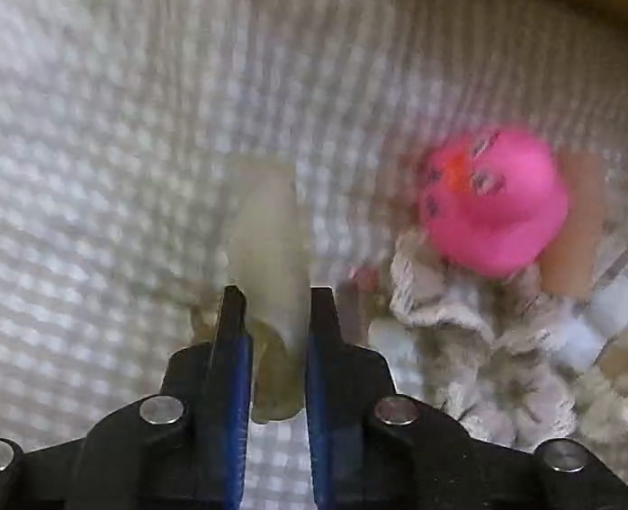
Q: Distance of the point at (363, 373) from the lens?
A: The depth is 3.8 inches.
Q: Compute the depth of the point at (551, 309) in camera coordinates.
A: 7.1 inches from the camera.
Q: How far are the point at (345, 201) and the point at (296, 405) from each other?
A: About 2.6 inches.
